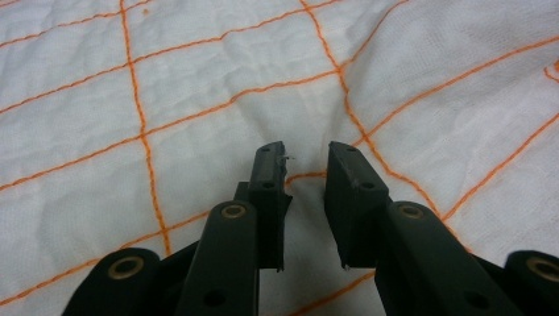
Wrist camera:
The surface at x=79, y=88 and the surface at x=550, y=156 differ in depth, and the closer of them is the surface at x=550, y=156.
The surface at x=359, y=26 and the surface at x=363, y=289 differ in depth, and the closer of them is the surface at x=363, y=289.
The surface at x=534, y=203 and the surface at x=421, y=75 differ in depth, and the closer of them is the surface at x=534, y=203.
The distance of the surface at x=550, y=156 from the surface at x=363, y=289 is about 9 centimetres.
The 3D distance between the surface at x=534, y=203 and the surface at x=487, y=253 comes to 3 centimetres.
